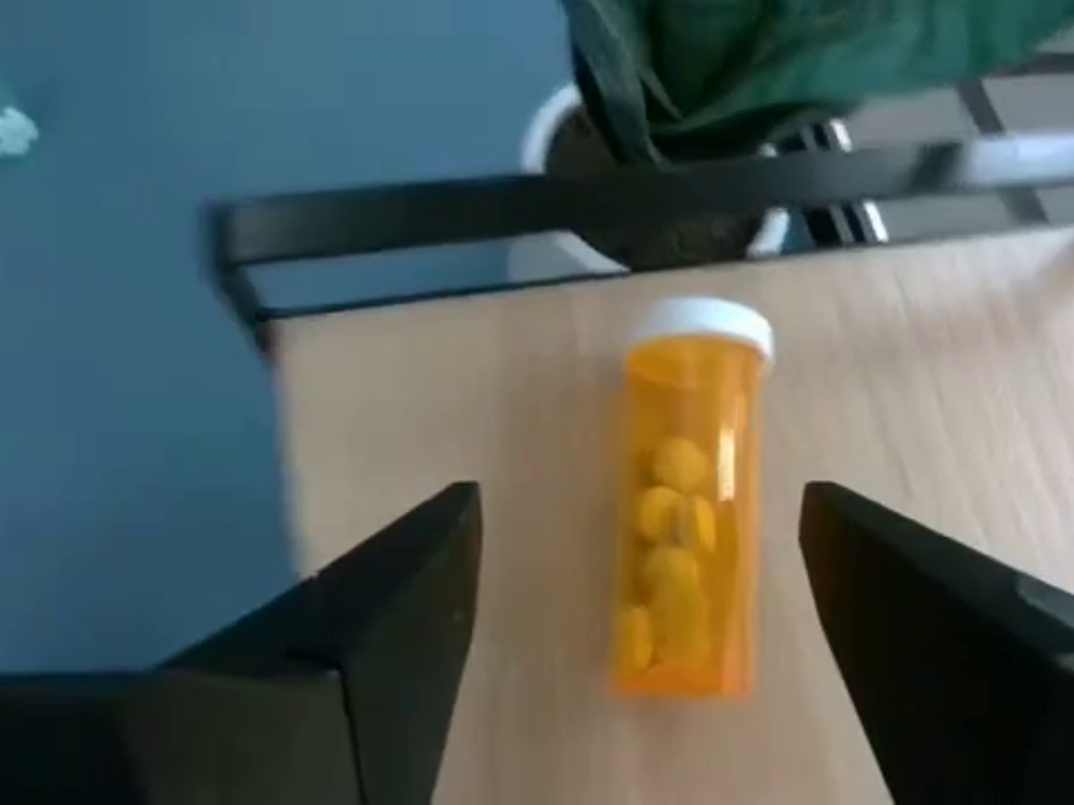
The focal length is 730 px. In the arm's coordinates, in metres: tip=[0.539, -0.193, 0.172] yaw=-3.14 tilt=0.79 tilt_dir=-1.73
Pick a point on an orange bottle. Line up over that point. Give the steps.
Orange bottle: at (681, 504)
Spot straight below the gripper: (646, 535)
Offset right in the image: about 0.005 m
Offset up in the image: about 0.005 m
Image right, in the arm's axes = (cos(yaw), sin(yaw)) = (cos(-3.14), sin(-3.14)) = (-1.000, -0.002)
Image up, in the arm's axes = (-sin(yaw), cos(yaw)) = (0.002, -1.000)
Move = offset right * image right + offset up * image up = 0.005 * (-1.000, -0.002) + 0.005 * (0.002, -1.000) = (-0.005, -0.005) m
New position = tip + move = (0.539, -0.193) + (-0.005, -0.005) = (0.534, -0.198) m
Length of the move = sqrt((-0.005)^2 + (-0.005)^2) = 0.007 m
Lined up before the move (within 0.02 m)? 0.007 < 0.02, so yes
